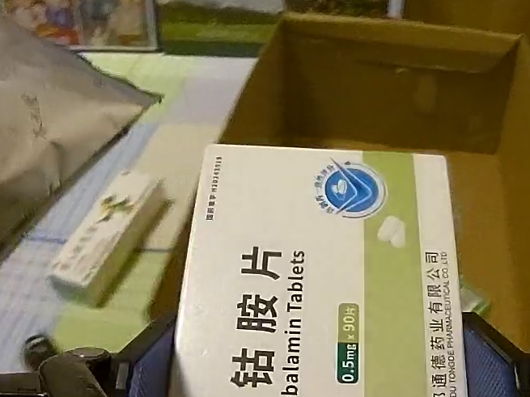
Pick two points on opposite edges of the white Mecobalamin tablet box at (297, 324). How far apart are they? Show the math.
Actual size ≈ 6.3 cm
Endpoints: (177, 322), (461, 329)
Size in the image = √((461 − 177)² + (329 − 322)²) = 284 px
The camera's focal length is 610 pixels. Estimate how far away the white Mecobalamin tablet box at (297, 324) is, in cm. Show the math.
Distance = focal length × actual size ÷ size in the image = 610 × 6.3 ÷ 284 = 13.5 cm
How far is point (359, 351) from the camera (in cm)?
12.6
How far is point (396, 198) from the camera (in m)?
0.150
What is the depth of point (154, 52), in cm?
71.6
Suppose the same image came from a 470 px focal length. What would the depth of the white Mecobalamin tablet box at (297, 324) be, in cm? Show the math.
Distance = focal length × actual size ÷ size in the image = 470 × 6.3 ÷ 284 = 10.4 cm
